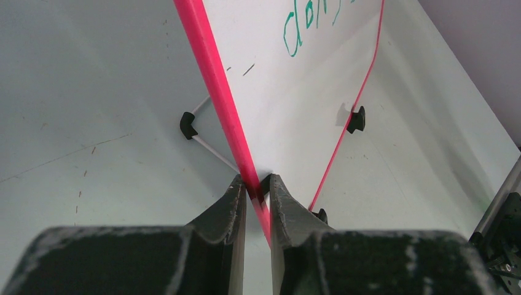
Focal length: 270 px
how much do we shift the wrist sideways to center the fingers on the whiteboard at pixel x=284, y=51 0.4 in to the right
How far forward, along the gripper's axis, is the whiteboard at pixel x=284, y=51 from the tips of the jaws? 0.9 in
